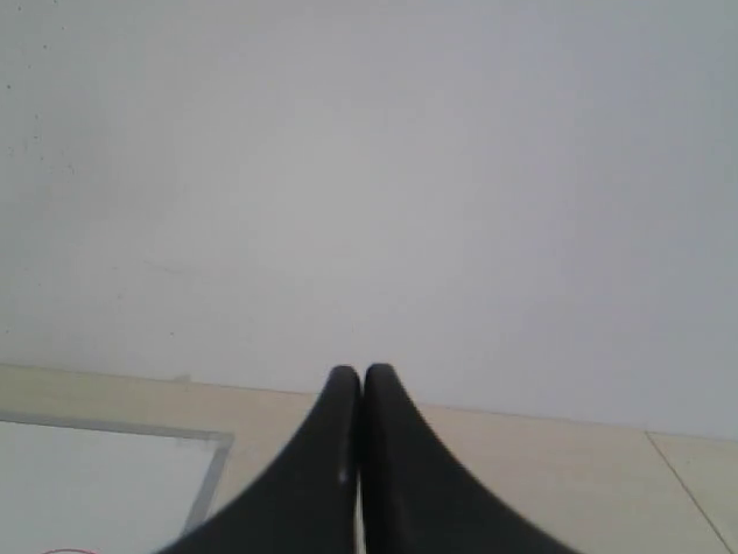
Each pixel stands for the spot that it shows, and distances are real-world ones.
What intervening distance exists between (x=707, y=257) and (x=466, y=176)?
28.3cm

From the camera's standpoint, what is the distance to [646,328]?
0.679m

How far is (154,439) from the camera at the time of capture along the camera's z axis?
62.9 cm

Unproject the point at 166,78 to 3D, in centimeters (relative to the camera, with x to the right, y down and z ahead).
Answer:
(-21.2, -20.7, 59.6)

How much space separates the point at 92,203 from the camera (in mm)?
651

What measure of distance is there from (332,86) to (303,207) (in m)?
0.134

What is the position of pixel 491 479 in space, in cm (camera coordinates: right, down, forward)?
(12.9, 21.3, 61.8)

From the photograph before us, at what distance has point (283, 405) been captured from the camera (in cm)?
71.3

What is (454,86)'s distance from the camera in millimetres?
585

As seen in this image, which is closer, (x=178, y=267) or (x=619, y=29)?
(x=619, y=29)

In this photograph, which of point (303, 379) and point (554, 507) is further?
point (303, 379)

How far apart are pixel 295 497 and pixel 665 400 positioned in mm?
748

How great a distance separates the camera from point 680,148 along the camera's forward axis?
0.599 metres

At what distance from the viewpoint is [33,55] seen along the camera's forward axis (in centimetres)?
59.3

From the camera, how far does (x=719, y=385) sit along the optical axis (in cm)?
70.3

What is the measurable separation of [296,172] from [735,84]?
455 millimetres

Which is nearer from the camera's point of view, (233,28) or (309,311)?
(233,28)

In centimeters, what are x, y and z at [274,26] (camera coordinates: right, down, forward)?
(-9.5, -25.3, 57.2)

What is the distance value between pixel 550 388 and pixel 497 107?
1.143ft

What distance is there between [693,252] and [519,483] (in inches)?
12.46

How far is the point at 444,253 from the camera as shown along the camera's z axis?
0.655 m
